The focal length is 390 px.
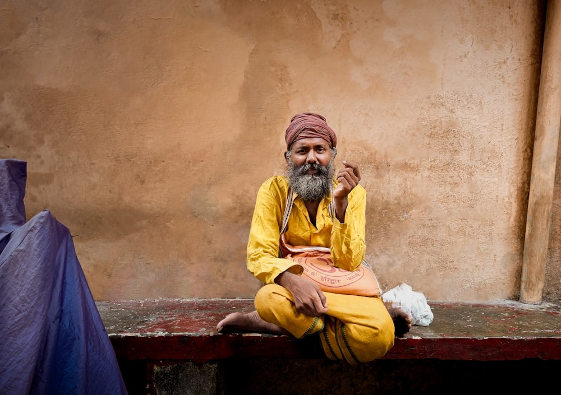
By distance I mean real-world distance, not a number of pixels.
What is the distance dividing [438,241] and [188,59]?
228 centimetres

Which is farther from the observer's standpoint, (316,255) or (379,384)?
(379,384)

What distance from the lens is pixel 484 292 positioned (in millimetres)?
2936

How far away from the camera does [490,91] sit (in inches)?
114

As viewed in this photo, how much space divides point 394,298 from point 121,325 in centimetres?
163

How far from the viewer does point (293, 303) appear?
1768mm

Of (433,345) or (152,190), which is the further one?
(152,190)

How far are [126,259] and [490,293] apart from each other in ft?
8.97

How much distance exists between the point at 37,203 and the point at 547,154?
12.2 feet

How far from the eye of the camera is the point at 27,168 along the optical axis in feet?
9.38

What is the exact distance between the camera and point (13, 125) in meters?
2.85

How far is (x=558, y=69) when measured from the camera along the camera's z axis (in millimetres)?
2756

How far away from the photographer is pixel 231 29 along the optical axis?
2.83 meters

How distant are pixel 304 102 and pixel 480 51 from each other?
4.44 ft

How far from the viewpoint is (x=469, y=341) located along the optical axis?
209cm

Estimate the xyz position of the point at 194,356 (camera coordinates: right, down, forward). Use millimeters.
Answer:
(-452, 836, 2045)

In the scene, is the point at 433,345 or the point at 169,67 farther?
the point at 169,67

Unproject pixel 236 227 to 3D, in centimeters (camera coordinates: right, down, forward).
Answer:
(-33, 22, 288)

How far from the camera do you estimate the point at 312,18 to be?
2.84 m

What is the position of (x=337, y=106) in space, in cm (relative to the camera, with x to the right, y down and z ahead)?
(42, -67, 286)

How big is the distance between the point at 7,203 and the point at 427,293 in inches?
105
